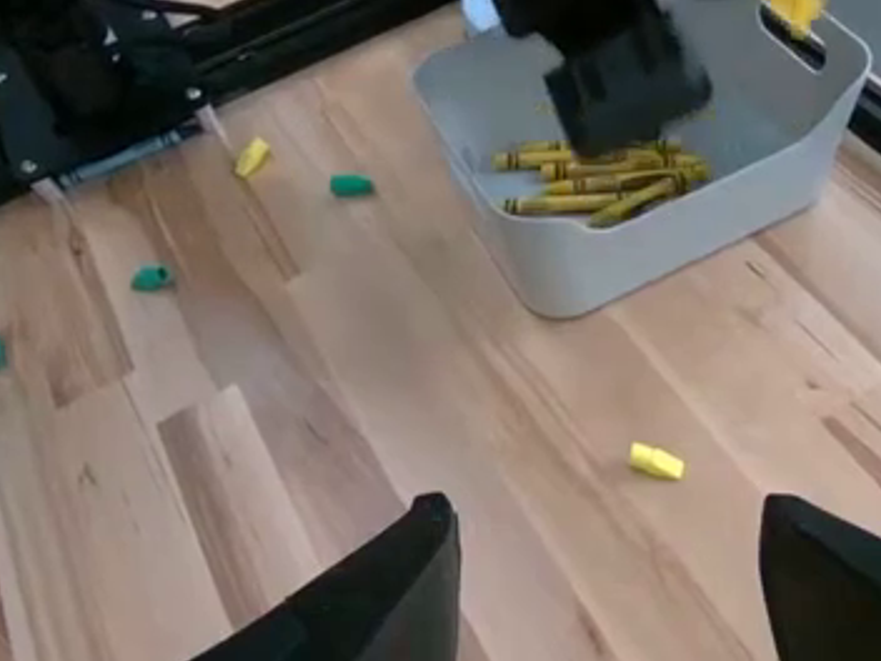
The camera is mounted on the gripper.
jaw tips to the white bin near (x=772, y=174) forward along the approach axis:
31.1 centimeters
the white bin near (x=772, y=174) sideways distance from gripper:
Right: 9.9 centimeters
Camera frame vertical offset sign from the tool axis for the white bin near (x=772, y=174):
Up
